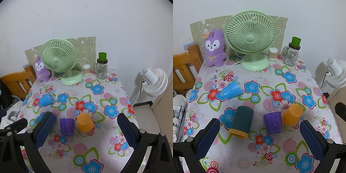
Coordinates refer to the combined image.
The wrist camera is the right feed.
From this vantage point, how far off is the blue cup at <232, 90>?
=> Approximately 37.4 cm
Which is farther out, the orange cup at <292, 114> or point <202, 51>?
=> Point <202, 51>
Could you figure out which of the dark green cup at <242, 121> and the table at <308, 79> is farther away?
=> The table
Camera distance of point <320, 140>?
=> Approximately 6.3 cm
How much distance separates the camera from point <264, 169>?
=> Approximately 23.3 cm
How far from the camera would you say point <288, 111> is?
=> Approximately 30.8 cm
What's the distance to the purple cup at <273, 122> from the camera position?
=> Approximately 29.6 cm
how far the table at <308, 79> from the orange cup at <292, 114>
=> Approximately 33.0 cm
